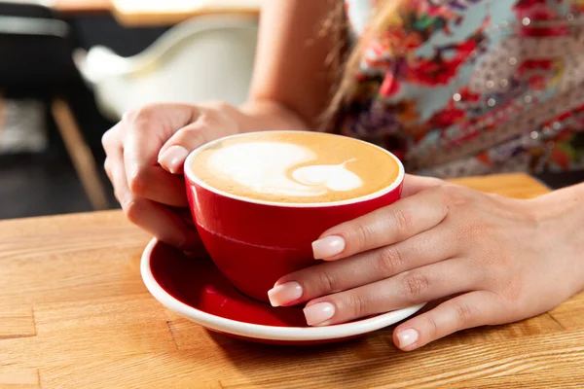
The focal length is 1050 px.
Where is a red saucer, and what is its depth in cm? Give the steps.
Location: (235, 307)
Edge pixels: (143, 274), (402, 319)
Span in the image = sqrt((402 - 143)^2 + (319 - 274)^2) = 263 px
Actual span: about 13.3 cm
Depth = focal length * actual span / span in the image = 1050 * 13.3 / 263 = 53.1 cm
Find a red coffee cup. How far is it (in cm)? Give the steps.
Location: (268, 228)
Edge pixels: (201, 237), (398, 198)
Span in the image = sqrt((398 - 201)^2 + (237 - 198)^2) = 201 px
Actual span: about 9.6 cm
Depth = focal length * actual span / span in the image = 1050 * 9.6 / 201 = 50.1 cm
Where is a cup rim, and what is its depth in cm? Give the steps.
Location: (290, 204)
Edge pixels: (183, 167), (401, 183)
Span in the image = sqrt((401 - 183)^2 + (183 - 167)^2) = 219 px
Actual span: about 10.8 cm
Depth = focal length * actual span / span in the image = 1050 * 10.8 / 219 = 51.8 cm
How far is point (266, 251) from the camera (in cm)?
50.5
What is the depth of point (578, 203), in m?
0.610
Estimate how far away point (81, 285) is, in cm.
56.9
